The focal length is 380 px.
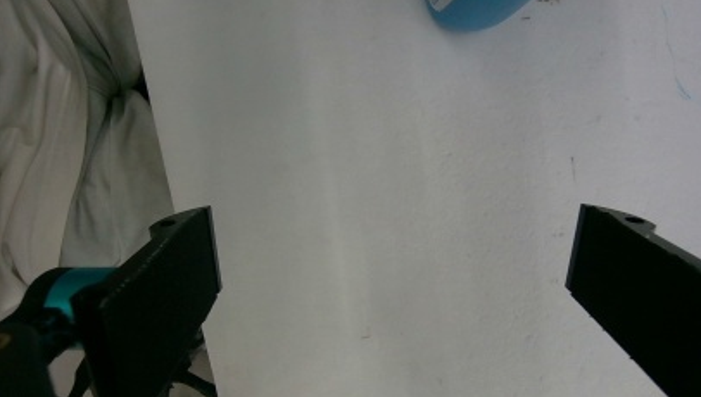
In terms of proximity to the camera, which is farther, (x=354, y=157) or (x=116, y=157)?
(x=116, y=157)

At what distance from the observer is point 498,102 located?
8.48 inches

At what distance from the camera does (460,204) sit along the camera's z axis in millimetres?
221

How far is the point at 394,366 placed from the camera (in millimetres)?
230

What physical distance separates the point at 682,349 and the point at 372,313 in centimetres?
17.4

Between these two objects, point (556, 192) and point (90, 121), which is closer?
point (556, 192)

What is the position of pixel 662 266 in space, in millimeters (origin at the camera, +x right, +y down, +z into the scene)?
(58, 13, 69)

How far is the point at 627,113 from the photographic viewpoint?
0.212m

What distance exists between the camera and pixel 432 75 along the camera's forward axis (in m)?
0.216

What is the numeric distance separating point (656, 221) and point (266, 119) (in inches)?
9.28

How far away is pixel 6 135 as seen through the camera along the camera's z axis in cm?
30.1

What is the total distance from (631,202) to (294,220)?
0.647 ft

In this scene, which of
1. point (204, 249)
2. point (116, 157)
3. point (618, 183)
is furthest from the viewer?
point (116, 157)

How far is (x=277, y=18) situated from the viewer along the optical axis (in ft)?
0.715

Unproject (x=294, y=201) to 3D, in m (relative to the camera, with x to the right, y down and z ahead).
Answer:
(-0.034, 0.002, 0.226)

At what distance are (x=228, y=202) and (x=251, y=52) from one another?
90 millimetres

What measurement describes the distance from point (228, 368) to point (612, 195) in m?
0.253

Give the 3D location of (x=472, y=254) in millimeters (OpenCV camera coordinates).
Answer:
(72, 33, 222)

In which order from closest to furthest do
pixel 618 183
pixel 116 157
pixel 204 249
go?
pixel 204 249 < pixel 618 183 < pixel 116 157

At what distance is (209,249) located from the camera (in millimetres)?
97

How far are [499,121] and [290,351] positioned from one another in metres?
0.187

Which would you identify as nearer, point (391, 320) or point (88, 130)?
point (391, 320)

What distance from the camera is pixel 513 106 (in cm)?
21.5
